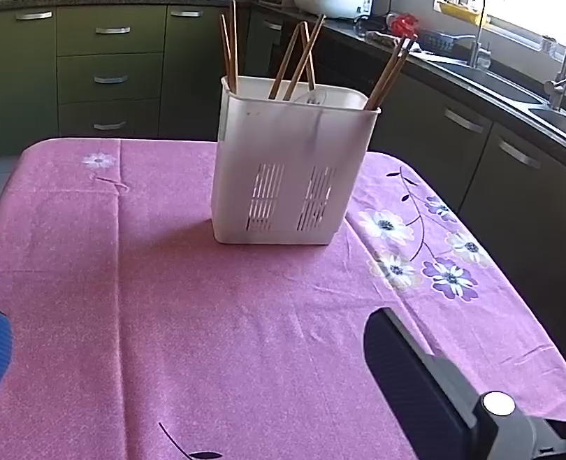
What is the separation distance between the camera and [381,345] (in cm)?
10.8

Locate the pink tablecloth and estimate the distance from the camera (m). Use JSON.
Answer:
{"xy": [162, 336], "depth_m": 0.325}

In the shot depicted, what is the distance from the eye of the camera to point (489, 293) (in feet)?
1.513

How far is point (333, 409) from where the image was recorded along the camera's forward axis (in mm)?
307

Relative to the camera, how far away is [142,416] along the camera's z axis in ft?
0.869

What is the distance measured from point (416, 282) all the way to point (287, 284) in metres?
0.148

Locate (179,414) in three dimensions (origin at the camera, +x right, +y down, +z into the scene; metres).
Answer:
(-0.066, 0.130, 0.274)

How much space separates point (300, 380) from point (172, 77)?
1.751 m

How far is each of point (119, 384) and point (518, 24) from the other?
1.818 m

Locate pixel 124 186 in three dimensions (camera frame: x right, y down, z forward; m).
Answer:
(-0.187, -0.051, 0.483)

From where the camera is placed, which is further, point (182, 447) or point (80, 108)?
point (80, 108)

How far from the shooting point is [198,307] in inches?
14.13

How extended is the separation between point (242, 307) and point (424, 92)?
0.972 meters

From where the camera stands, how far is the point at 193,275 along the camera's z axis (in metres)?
0.390

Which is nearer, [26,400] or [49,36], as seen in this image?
[26,400]

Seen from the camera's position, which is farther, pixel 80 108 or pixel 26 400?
pixel 80 108

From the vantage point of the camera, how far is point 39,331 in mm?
293

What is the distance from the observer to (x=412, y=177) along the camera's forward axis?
0.667m
